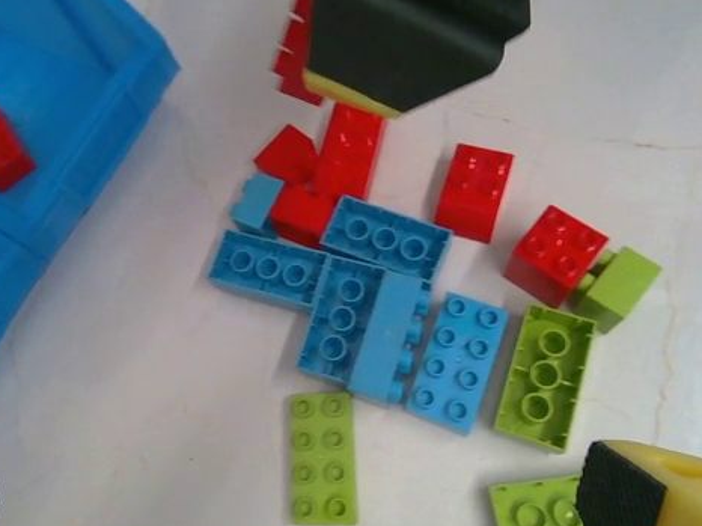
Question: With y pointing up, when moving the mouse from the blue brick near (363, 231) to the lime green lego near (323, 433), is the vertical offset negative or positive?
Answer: Negative

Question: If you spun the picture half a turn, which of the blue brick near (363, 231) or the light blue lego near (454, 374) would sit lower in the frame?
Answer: The blue brick

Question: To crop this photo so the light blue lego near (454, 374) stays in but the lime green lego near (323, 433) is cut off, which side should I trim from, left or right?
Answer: Left

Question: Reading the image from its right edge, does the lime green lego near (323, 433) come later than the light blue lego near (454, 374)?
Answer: Yes

